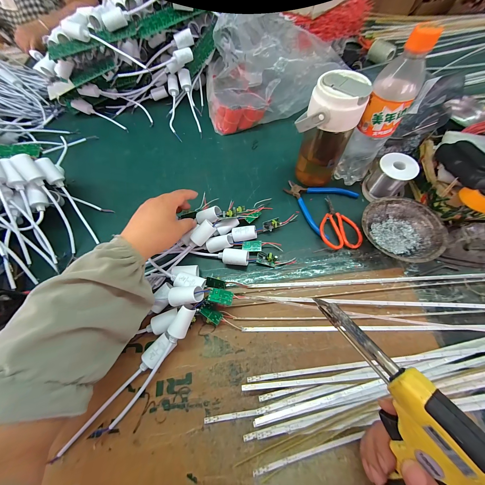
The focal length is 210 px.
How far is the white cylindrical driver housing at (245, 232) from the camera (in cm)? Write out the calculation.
Edges: (230, 235), (256, 230)
Actual span ≈ 4.7 cm
Apparent span = √((256 - 230)² + (235 - 230)²) = 26 px
Depth = focal length × actual span / apparent span = 210 × 4.7 / 26 = 38.0 cm
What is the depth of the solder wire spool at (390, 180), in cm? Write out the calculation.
Edges: (365, 198), (410, 156)
Actual span ≈ 12.0 cm
Apparent span = √((410 - 365)² + (198 - 156)²) = 62 px
Depth = focal length × actual span / apparent span = 210 × 12.0 / 62 = 40.6 cm
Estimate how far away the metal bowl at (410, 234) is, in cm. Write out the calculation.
Edges: (362, 230), (447, 230)
Actual span ≈ 15.0 cm
Apparent span = 447 - 362 = 85 px
Depth = focal length × actual span / apparent span = 210 × 15.0 / 85 = 37.1 cm
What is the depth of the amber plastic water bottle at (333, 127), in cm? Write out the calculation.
Edges: (353, 70), (298, 181)
Actual span ≈ 22.3 cm
Apparent span = √((353 - 298)² + (181 - 70)²) = 124 px
Depth = focal length × actual span / apparent span = 210 × 22.3 / 124 = 37.8 cm
